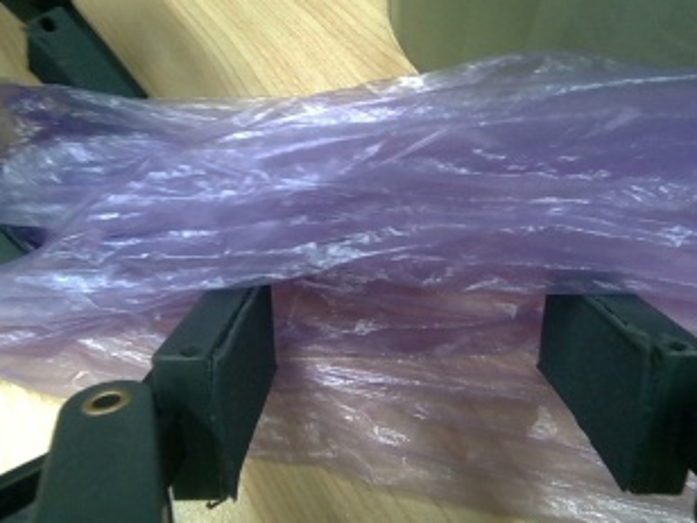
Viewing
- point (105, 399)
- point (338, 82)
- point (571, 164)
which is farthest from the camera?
point (338, 82)

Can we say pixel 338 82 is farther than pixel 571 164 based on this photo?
Yes

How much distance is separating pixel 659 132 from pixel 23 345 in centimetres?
12.4

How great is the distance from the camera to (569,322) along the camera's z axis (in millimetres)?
85

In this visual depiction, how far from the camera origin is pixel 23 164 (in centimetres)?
9.9

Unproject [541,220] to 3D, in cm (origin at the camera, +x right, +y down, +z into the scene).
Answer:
(3.3, -0.7, 8.3)

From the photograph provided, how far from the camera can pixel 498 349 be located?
0.10 metres

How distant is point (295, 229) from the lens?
0.290 feet

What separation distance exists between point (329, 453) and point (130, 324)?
44 millimetres

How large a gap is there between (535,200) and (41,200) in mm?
93

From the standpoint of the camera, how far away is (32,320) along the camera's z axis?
9.0cm

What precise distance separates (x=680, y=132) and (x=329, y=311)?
0.238 ft

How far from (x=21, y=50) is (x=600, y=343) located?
0.599ft

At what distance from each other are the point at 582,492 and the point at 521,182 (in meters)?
0.06

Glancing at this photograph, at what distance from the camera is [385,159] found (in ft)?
0.30

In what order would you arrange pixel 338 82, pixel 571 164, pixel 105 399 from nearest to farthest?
pixel 105 399 → pixel 571 164 → pixel 338 82

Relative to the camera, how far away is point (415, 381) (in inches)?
3.73

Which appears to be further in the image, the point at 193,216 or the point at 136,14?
the point at 136,14

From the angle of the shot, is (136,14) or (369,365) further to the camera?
(136,14)

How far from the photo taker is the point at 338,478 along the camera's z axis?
9.2 cm

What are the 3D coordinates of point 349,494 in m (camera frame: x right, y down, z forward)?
(0.000, 0.047, 0.100)

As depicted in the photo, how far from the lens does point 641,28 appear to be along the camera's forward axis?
0.10 metres

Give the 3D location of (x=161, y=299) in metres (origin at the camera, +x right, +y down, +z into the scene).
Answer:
(-0.033, 0.007, 0.089)
